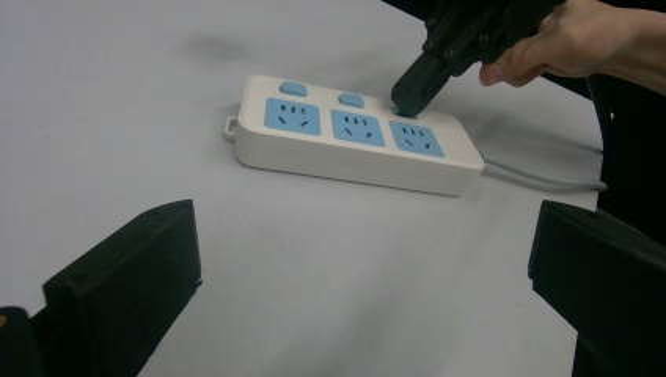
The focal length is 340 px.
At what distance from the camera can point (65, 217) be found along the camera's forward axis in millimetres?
159

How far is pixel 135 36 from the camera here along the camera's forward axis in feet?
0.96

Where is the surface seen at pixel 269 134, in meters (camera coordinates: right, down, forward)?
(-0.037, -0.031, 0.195)

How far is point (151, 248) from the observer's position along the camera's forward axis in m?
0.07

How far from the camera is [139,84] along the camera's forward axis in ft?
0.81

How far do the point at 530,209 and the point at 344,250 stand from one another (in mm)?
162

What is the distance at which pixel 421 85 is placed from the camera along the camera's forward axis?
237mm

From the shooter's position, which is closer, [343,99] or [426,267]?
[426,267]

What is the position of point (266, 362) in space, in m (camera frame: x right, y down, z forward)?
(-0.027, 0.070, 0.137)

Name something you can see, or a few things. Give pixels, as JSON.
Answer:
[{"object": "grey cable", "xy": [542, 178]}]

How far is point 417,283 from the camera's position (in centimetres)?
18.4

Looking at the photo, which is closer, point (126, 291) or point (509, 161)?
point (126, 291)

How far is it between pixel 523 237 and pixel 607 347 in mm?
192

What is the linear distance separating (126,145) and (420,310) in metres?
0.19

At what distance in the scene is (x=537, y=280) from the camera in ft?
0.24

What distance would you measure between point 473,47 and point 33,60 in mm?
301

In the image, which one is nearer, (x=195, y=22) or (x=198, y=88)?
(x=198, y=88)

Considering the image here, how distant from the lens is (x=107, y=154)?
0.19m
